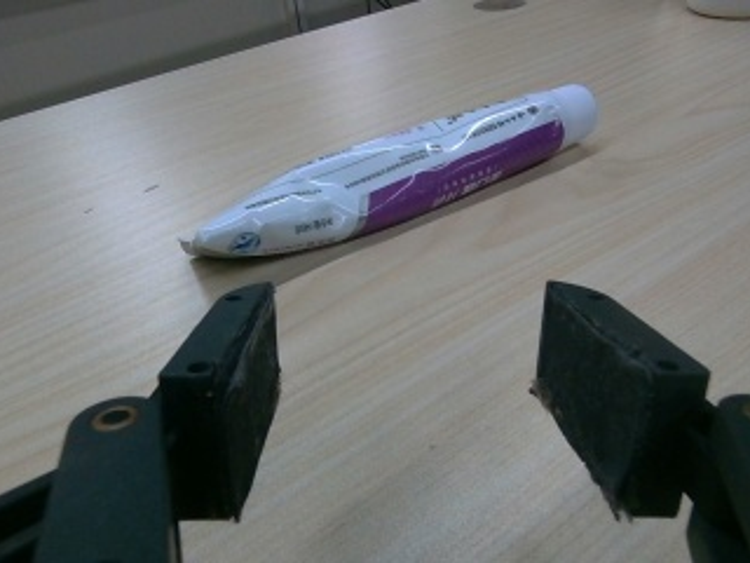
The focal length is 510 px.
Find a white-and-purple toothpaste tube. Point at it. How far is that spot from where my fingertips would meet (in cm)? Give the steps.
Where the fingertips would meet: pixel (413, 315), depth ≈ 11.4 cm
White-and-purple toothpaste tube: pixel (385, 181), depth ≈ 20.6 cm
Forward = object depth - fingertip depth = 20.6 - 11.4 = 9.2 cm
Right of the fingertips ≈ -0.3 cm
Down from the fingertips ≈ -4.8 cm
Total distance = √(forward² + right² + down²) = √(9.2² + (-0.3)² + (-4.8)²) = 10.4 cm
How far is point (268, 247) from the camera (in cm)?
19.5
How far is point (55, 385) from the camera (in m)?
0.168
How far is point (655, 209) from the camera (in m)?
0.207
